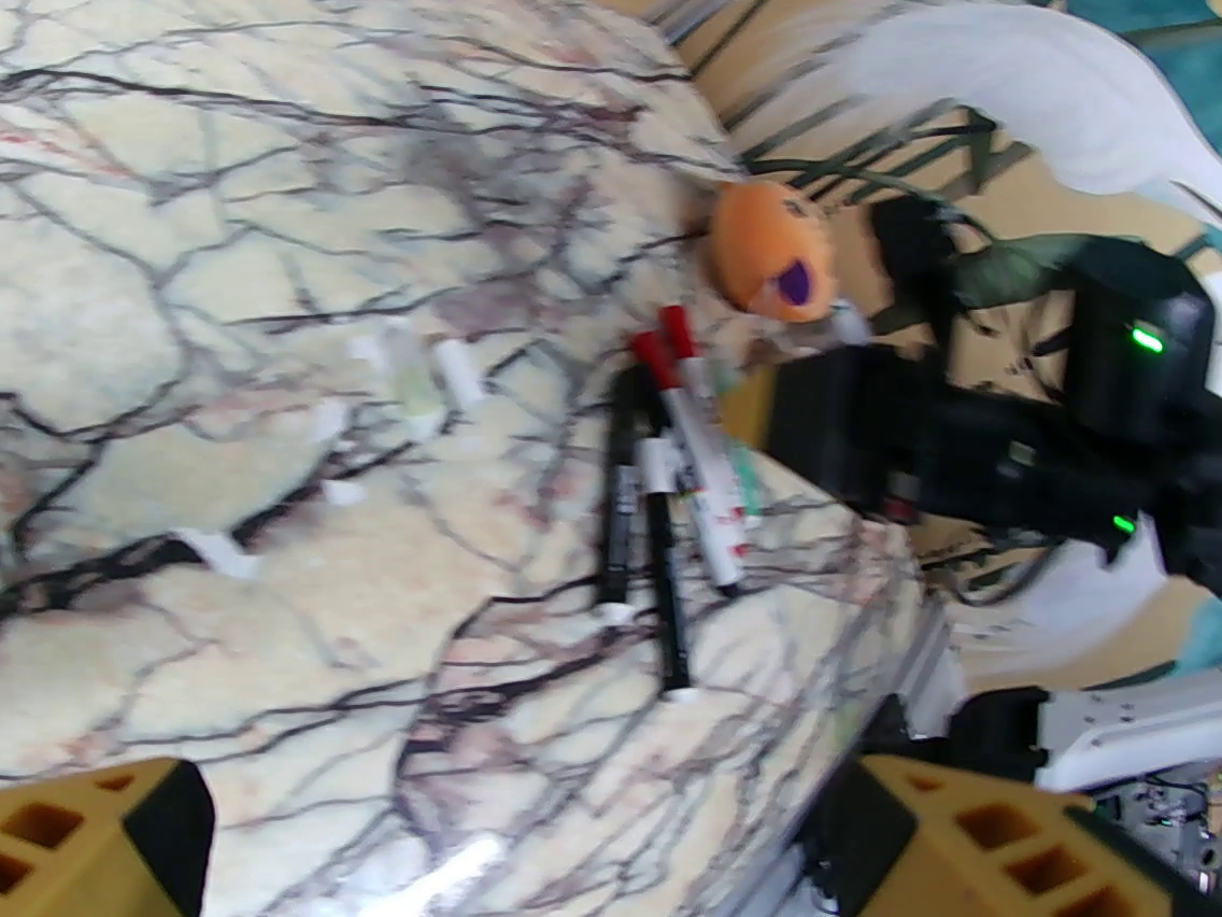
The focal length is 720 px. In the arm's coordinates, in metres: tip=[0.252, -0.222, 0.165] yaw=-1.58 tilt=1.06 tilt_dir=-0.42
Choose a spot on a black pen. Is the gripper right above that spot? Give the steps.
Black pen: pixel (654, 452)
Where the gripper would land: (213, 768)
Gap right in the picture ≈ 0.214 m
Gap up in the picture ≈ 0.172 m
Picture right, in the arm's axes = (cos(yaw), sin(yaw)) = (cos(-1.58), sin(-1.58)) = (-0.009, -1.000)
Picture up, in the arm's axes = (-sin(yaw), cos(yaw)) = (1.000, -0.009)
Move = gap right × picture right + gap up × picture up = 0.214 × (-0.009, -1.000) + 0.172 × (1.000, -0.009) = (0.170, -0.216) m
Goal = tip + move = (0.252, -0.222) + (0.170, -0.216) = (0.422, -0.438) m
Distance to move = √(0.170² + (-0.216)²) = 0.275 m
Lined up (within 0.02 m)? 0.275 ≥ 0.02, so no
